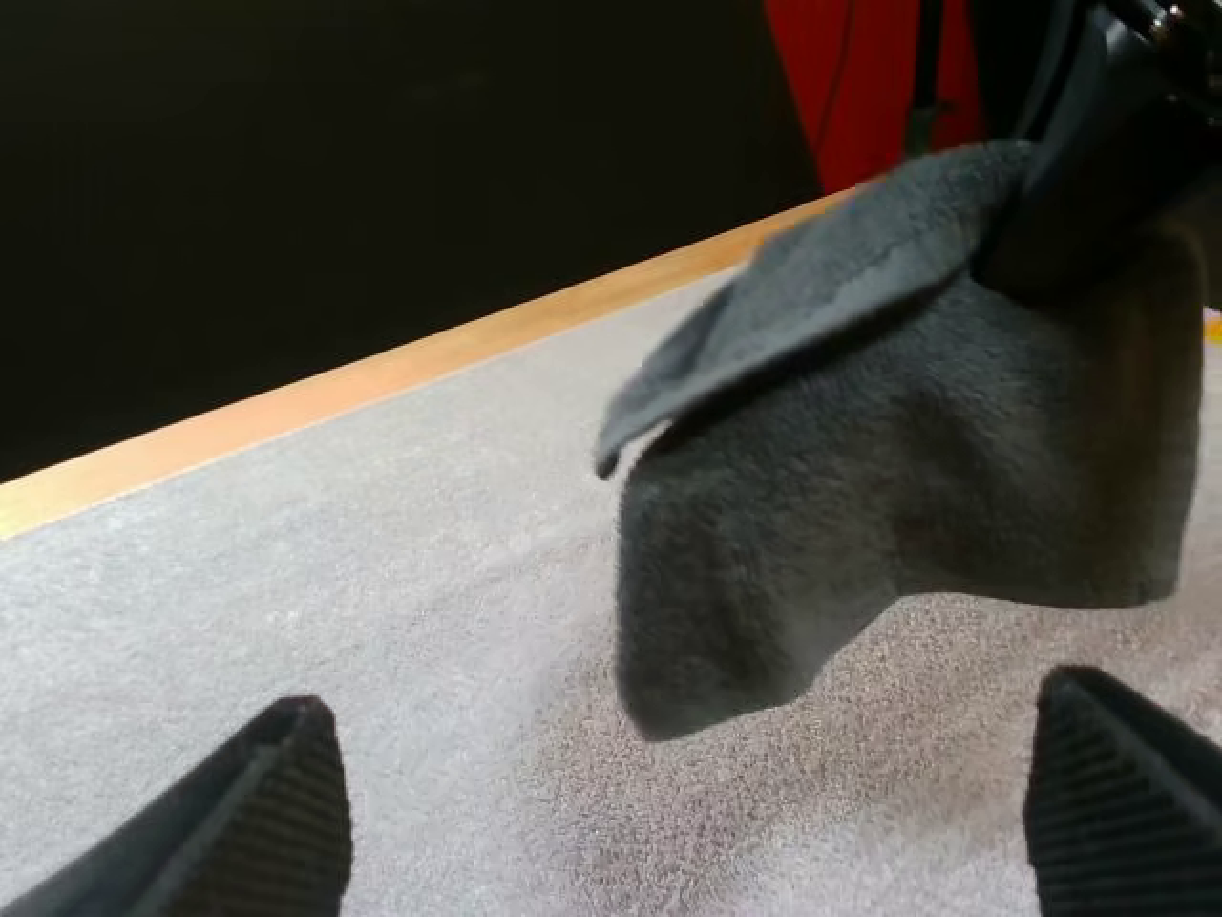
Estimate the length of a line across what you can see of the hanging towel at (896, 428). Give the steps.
Physical size ≈ 10.3 cm
Edges: (834, 210), (944, 592)
Size in the image = √((944 − 834)² + (592 − 210)²) = 398 px
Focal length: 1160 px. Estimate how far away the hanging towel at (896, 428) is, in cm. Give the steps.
Depth = focal length × physical size ÷ size in the image = 1160 × 10.3 ÷ 398 = 30.0 cm
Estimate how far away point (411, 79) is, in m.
1.218
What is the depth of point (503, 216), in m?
1.339
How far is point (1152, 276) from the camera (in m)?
0.254
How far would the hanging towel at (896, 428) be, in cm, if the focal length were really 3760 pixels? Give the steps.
Depth = focal length × physical size ÷ size in the image = 3760 × 10.3 ÷ 398 = 97.3 cm
